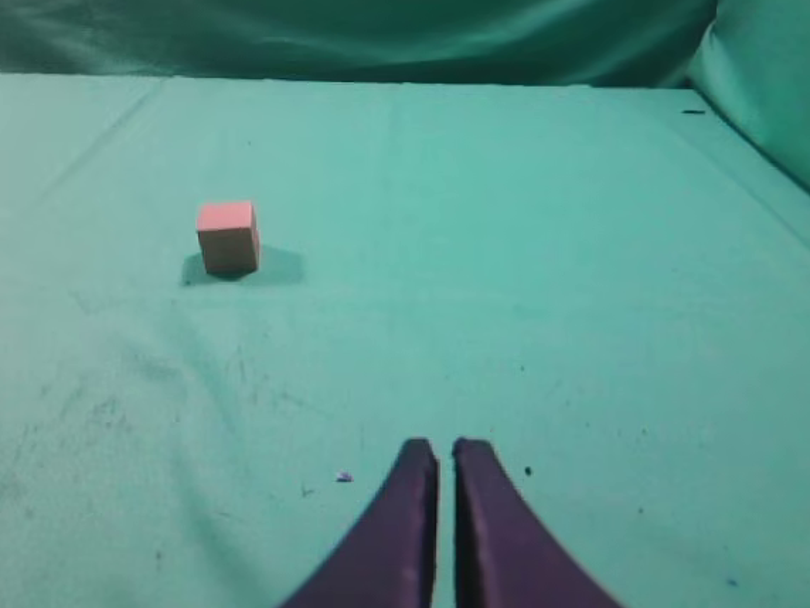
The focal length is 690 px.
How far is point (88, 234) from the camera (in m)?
0.440
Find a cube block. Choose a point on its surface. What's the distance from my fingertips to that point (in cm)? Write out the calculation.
Where the fingertips would meet: pixel (441, 439), depth: about 12.1 cm
Cube block: pixel (225, 226), depth: about 39.7 cm
Ahead = object depth - fingertip depth = 39.7 - 12.1 = 27.6 cm
Right of the fingertips: about -12.5 cm
Down from the fingertips: about -6.4 cm
Distance = sqrt(ahead^2 + right^2 + down^2) = sqrt(27.6^2 + (-12.5)^2 + (-6.4)^2) = 31.0 cm
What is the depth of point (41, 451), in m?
0.295
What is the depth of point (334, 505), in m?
0.274
